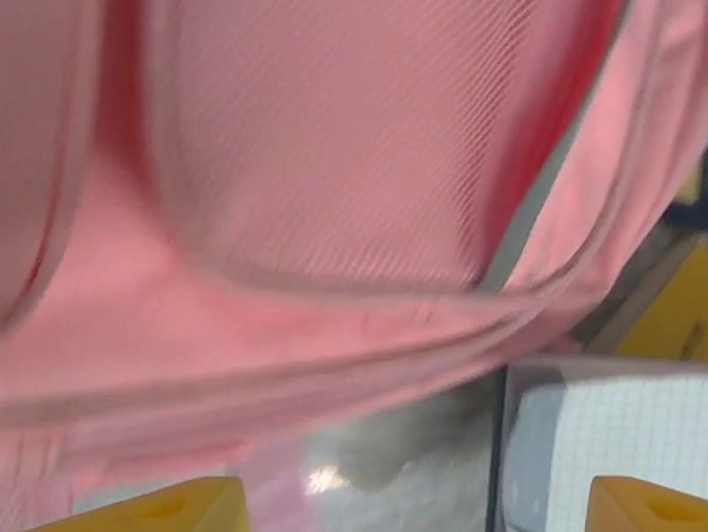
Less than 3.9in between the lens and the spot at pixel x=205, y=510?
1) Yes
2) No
1
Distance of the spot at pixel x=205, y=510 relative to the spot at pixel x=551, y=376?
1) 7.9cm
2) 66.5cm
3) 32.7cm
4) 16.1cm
4
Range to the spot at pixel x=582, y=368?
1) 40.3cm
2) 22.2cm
2
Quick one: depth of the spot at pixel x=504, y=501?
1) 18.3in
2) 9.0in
2
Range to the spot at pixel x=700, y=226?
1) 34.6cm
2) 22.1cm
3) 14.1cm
1
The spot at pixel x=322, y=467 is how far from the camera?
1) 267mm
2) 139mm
1
